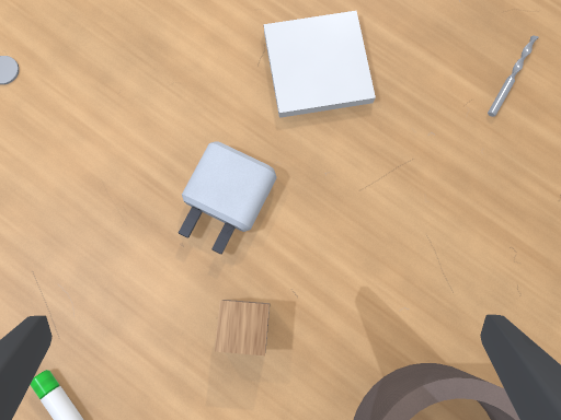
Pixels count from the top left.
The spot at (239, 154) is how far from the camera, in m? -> Roughly 0.271 metres.
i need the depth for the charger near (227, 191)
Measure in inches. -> Roughly 10.5 inches.
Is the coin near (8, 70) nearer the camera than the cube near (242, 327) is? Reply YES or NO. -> NO.
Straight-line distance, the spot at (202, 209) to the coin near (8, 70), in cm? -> Roughly 16.1 centimetres.
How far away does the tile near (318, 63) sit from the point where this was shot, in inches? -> Roughly 11.6 inches.
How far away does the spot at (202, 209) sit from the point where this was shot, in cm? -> Roughly 26.7 centimetres.
